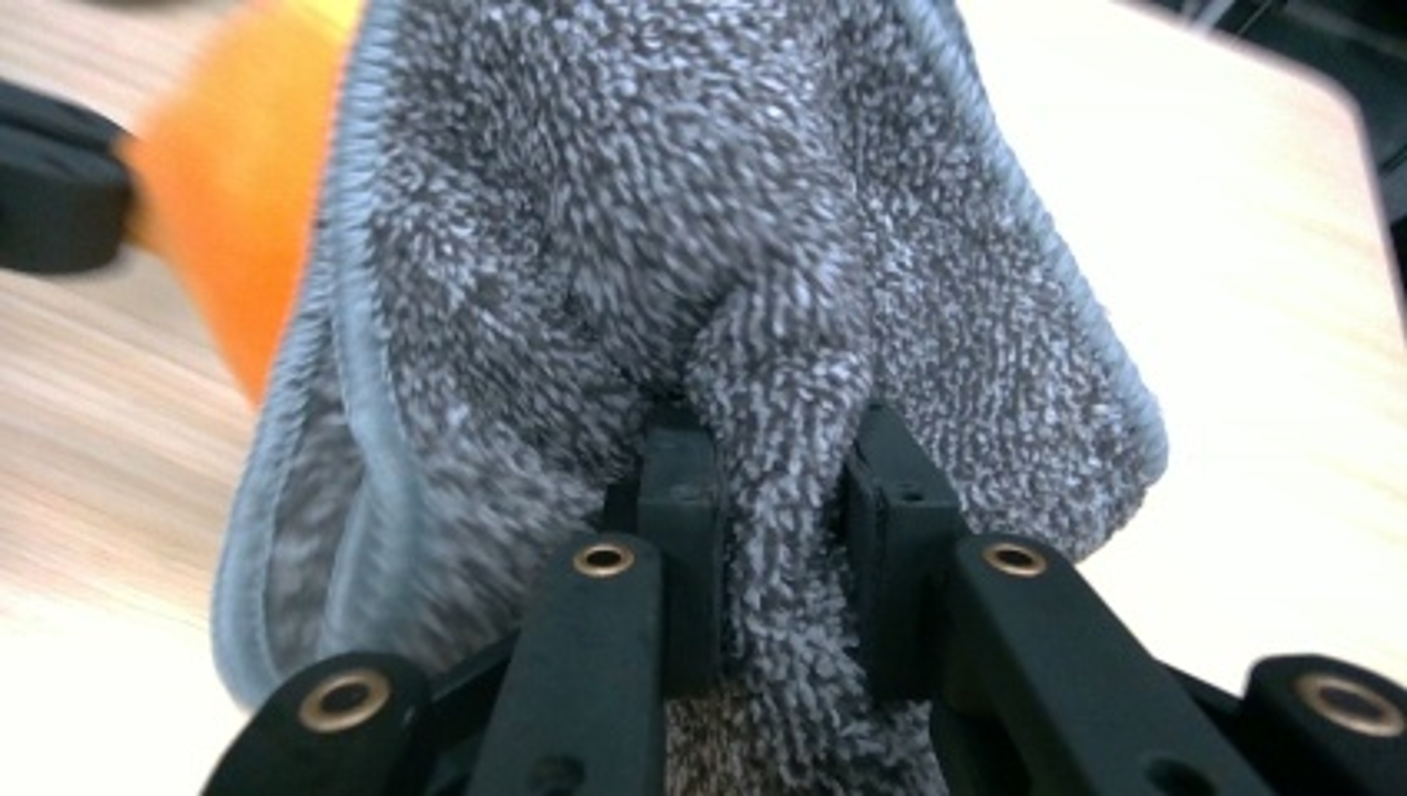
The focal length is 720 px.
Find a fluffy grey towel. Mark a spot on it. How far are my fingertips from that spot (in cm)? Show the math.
Where the fingertips would meet: at (758, 453), depth: about 11.2 cm
Fluffy grey towel: at (715, 217), depth: about 9.0 cm
Ahead = object depth - fingertip depth = 9.0 - 11.2 = -2.2 cm
Right of the fingertips: about -0.7 cm
Down from the fingertips: about -3.1 cm
Straight-line distance = sqrt(ahead^2 + right^2 + down^2) = sqrt((-2.2)^2 + (-0.7)^2 + (-3.1)^2) = 3.9 cm
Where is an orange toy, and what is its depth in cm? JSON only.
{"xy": [233, 217], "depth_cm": 9.8}
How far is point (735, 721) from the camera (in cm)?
8.2
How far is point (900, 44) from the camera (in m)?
0.109
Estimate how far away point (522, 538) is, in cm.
9.1
